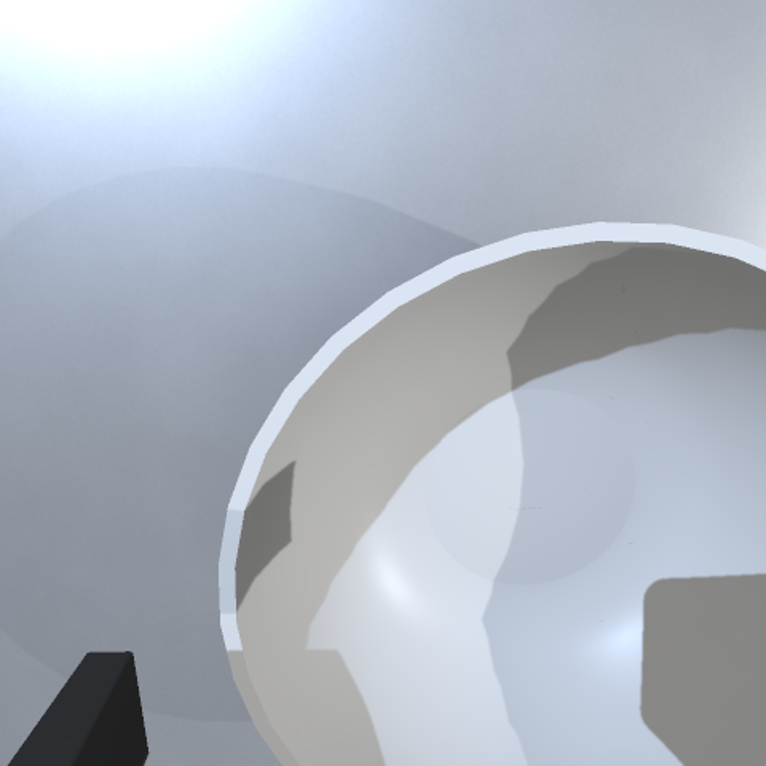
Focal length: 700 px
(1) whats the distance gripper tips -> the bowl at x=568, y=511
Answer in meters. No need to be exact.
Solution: Around 0.09 m to the bowl at x=568, y=511.
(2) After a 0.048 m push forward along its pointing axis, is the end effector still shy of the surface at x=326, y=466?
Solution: yes
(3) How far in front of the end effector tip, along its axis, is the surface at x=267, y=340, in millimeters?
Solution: The surface at x=267, y=340 is 84 mm ahead.
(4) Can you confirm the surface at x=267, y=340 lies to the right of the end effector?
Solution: no
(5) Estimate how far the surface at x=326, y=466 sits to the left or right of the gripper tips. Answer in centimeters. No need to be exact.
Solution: That's 3 cm to the left.
